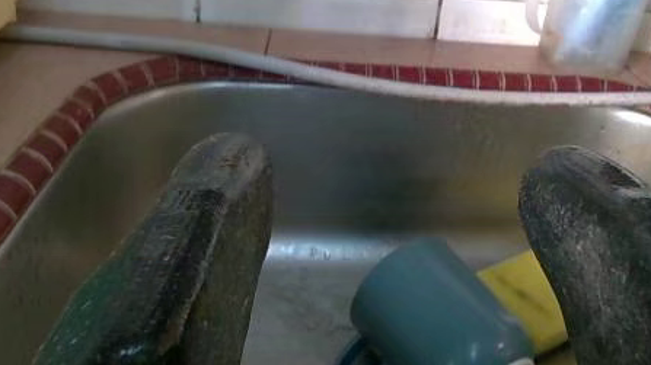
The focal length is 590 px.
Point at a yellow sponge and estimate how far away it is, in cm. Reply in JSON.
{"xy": [517, 279], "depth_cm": 41.7}
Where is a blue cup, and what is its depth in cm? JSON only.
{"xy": [439, 352], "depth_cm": 32.2}
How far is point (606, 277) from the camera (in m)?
0.076
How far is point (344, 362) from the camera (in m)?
0.363
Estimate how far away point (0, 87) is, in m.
0.327
